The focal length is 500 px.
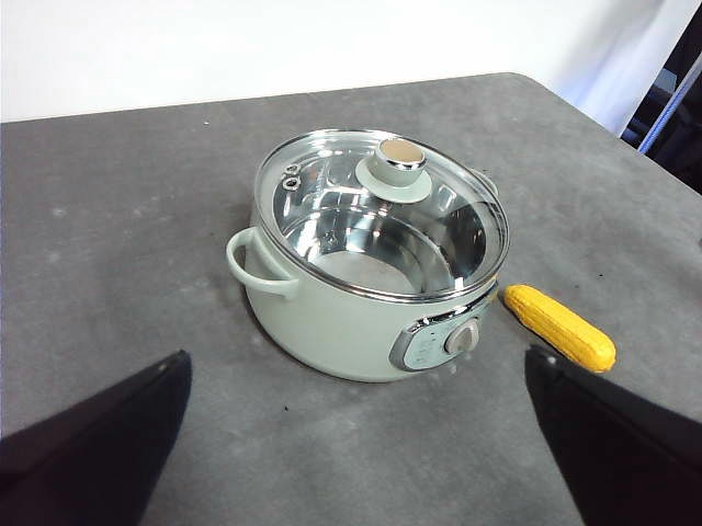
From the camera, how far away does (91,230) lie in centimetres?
55.1

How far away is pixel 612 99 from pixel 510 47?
575 millimetres

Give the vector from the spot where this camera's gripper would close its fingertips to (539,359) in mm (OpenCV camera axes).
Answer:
(45, -3, -8)

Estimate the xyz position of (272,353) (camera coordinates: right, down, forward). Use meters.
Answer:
(-0.084, 0.088, 0.487)

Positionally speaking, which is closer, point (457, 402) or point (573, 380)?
point (573, 380)

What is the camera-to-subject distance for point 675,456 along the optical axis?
0.263ft

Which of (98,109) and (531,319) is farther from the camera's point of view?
(98,109)

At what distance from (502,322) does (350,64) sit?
56.0cm

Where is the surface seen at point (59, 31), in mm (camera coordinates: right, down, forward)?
(-372, -290, 620)

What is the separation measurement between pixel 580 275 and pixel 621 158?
383 millimetres

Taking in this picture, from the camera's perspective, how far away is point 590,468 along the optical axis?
0.340 ft

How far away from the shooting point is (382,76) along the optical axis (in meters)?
0.952

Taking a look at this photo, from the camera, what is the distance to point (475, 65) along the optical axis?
106.7cm

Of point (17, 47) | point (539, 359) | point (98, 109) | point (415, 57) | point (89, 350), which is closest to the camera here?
point (539, 359)

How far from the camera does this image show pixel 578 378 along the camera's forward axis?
0.109m

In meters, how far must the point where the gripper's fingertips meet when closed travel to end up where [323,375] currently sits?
0.359

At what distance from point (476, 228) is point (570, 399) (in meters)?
0.405

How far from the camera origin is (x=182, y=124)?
0.724 metres

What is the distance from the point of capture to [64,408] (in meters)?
0.412

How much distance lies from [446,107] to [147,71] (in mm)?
512

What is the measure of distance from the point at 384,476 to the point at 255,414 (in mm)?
124

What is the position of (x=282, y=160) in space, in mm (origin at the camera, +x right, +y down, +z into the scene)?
(-74, -100, 480)

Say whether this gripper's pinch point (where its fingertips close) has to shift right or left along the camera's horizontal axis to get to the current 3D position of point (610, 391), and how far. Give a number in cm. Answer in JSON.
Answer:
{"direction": "right", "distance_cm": 5.2}

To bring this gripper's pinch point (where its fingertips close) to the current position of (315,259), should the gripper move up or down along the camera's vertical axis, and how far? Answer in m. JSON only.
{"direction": "up", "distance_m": 0.032}

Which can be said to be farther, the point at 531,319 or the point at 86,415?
the point at 531,319

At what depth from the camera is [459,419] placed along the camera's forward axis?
47.7 centimetres

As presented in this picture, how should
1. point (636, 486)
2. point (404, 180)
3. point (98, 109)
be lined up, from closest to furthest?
point (636, 486) → point (404, 180) → point (98, 109)
